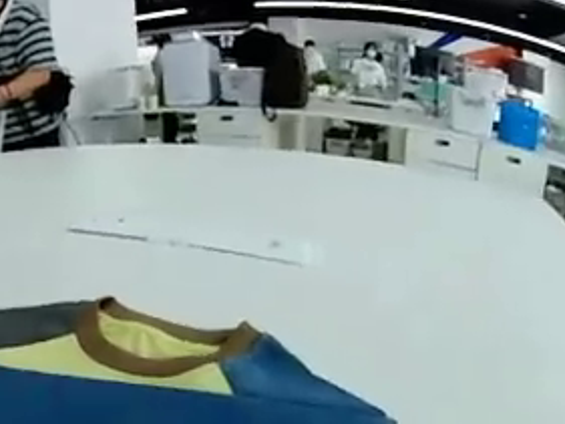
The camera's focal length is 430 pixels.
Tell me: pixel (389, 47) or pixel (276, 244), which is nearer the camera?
Pixel (276, 244)

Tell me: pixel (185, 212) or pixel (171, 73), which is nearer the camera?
Pixel (185, 212)

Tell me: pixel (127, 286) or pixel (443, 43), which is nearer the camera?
Pixel (127, 286)

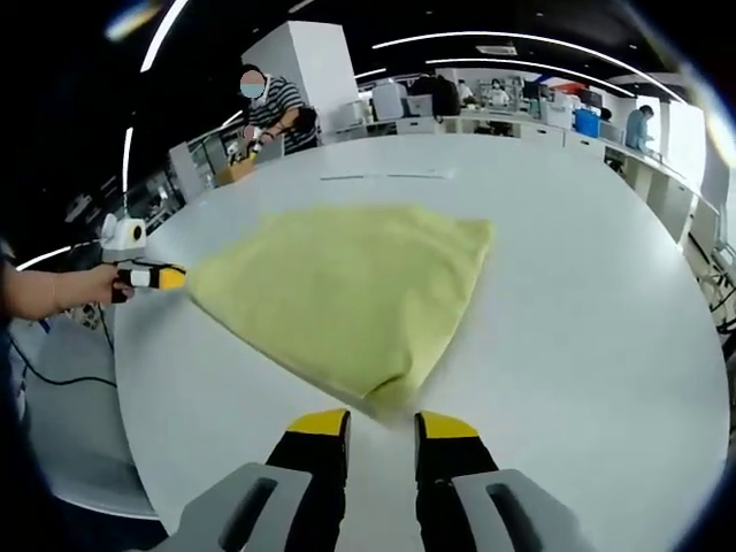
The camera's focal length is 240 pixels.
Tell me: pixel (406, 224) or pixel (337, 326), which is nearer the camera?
Pixel (337, 326)

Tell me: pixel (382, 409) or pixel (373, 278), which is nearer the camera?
Pixel (382, 409)

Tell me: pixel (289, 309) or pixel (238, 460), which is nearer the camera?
Pixel (238, 460)

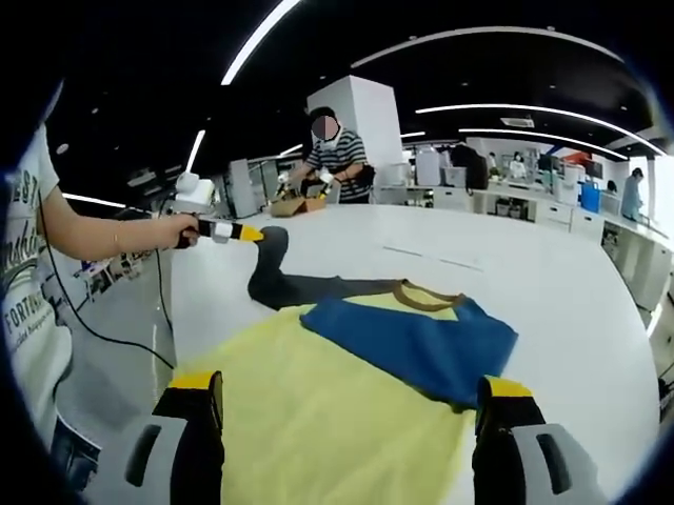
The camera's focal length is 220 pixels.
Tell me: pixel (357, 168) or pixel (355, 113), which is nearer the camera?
Pixel (357, 168)

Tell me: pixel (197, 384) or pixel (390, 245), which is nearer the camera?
Pixel (197, 384)

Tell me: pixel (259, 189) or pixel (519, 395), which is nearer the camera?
Pixel (519, 395)

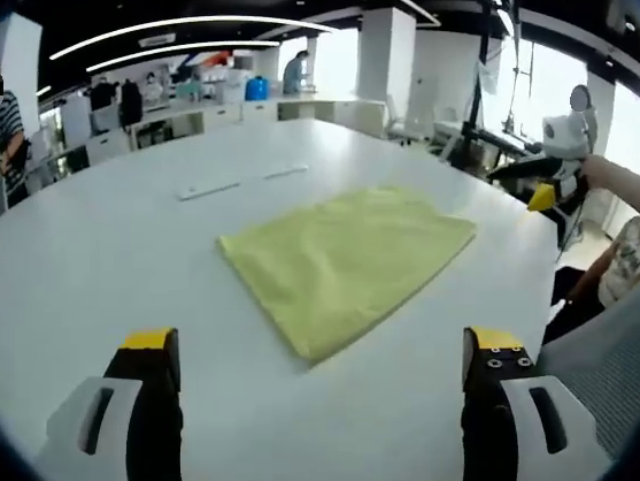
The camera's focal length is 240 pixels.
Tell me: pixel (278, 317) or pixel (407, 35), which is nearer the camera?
Pixel (278, 317)

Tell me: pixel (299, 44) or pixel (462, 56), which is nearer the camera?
Pixel (462, 56)

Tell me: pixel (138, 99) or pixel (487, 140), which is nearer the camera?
Pixel (487, 140)

